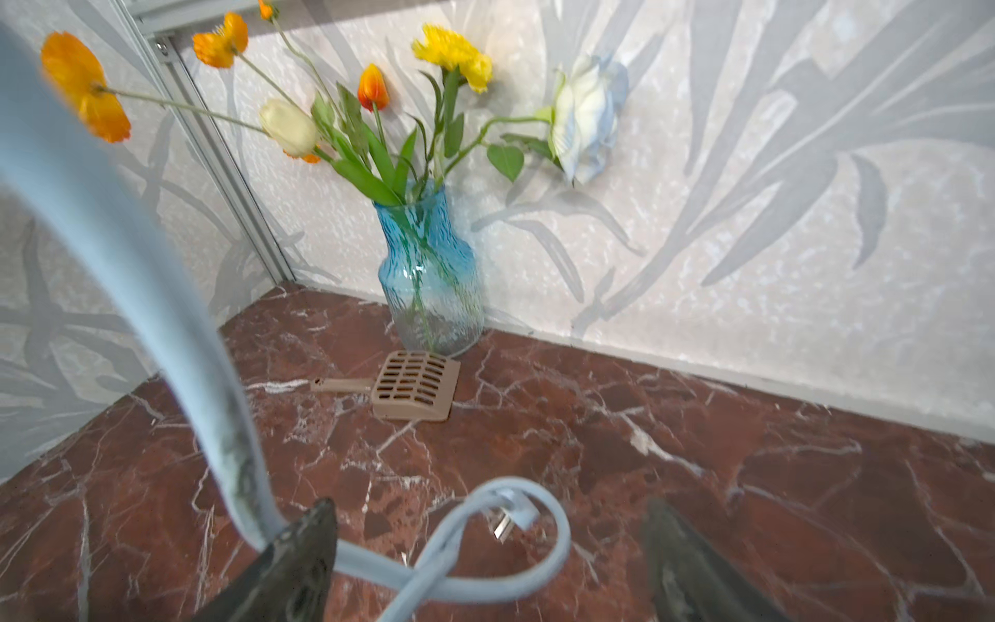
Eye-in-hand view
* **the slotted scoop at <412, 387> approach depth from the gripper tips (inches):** 10.6
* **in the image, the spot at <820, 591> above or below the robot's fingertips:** below
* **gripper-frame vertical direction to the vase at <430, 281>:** down
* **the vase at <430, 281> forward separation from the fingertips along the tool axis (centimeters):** 33.0
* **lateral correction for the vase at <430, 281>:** left
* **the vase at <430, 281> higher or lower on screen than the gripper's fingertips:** higher
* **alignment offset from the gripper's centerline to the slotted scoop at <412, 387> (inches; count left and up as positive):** 3.5, -6.6
